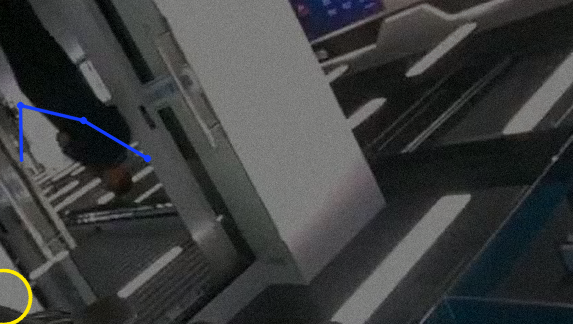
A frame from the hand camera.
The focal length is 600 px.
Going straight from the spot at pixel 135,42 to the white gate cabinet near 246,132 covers 86 cm.
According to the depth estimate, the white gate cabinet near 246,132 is 350 cm from the camera.
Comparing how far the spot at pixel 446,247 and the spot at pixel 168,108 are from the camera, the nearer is the spot at pixel 446,247.
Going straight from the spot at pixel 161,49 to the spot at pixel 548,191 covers 216 cm.
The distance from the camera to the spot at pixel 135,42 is 355 cm.
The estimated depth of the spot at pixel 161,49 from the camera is 338 cm.
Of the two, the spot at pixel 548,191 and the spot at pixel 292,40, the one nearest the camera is the spot at pixel 548,191.
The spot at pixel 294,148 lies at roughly 374 cm from the camera.
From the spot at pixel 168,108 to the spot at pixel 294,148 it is 84 cm.
